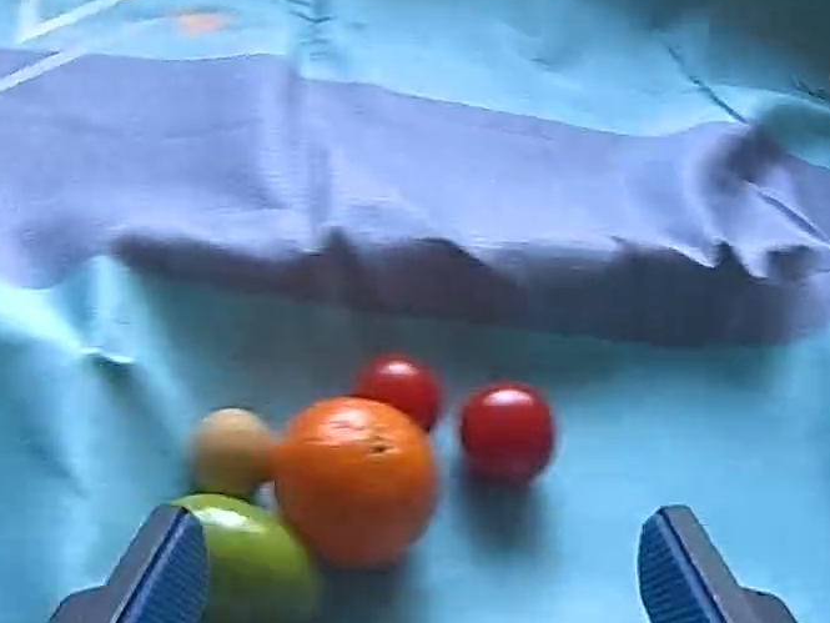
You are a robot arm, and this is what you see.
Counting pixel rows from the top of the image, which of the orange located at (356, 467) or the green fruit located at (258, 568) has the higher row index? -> the green fruit
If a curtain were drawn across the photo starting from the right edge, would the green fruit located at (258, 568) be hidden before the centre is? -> no
